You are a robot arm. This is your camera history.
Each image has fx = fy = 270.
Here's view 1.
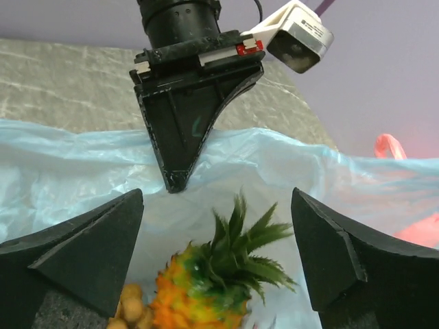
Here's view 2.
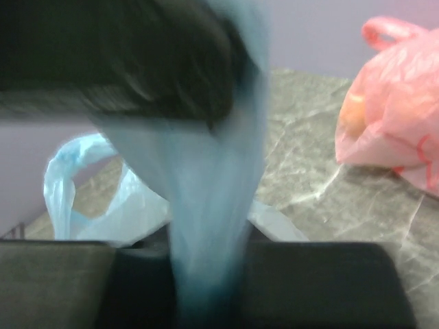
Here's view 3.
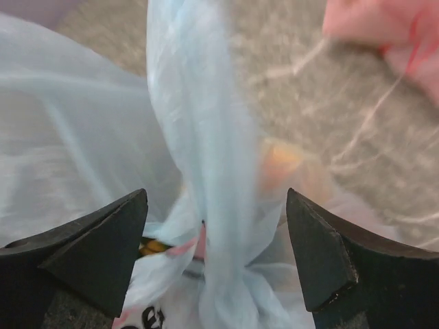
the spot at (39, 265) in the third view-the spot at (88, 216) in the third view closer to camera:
spot at (39, 265) in the third view
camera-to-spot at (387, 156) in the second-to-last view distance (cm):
31.7
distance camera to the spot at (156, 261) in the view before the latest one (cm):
6.0
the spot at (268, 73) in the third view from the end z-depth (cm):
75.6
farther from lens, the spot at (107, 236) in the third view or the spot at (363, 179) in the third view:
spot at (363, 179) in the third view
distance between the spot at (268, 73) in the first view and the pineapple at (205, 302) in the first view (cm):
65.2
